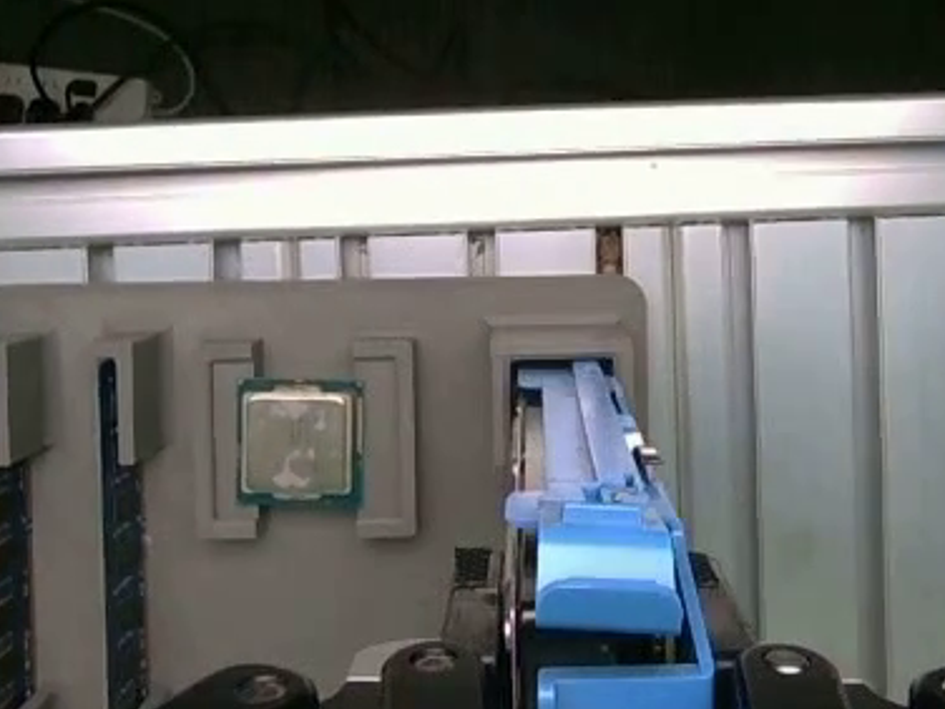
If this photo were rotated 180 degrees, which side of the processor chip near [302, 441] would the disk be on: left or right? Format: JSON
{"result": "left"}
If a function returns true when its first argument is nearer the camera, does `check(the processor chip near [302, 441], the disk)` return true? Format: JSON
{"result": "no"}
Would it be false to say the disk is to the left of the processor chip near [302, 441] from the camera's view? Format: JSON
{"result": "yes"}
